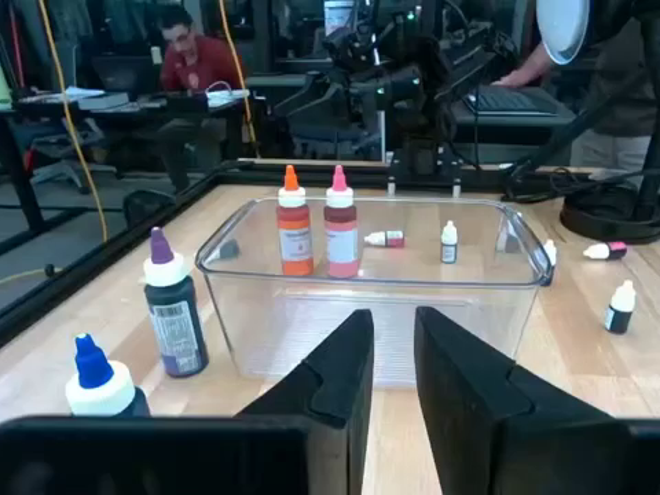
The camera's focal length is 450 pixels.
Seen from the camera, the spot at pixel (6, 244) lies at a depth of 275 cm.
Along the camera's viewing axis, the spot at pixel (314, 90) is 62 cm out.
As far as I can tell, the spot at pixel (469, 314) is 29 cm from the camera.
Taking depth into account, the spot at pixel (201, 80) and the spot at pixel (106, 131) are 53 cm apart.
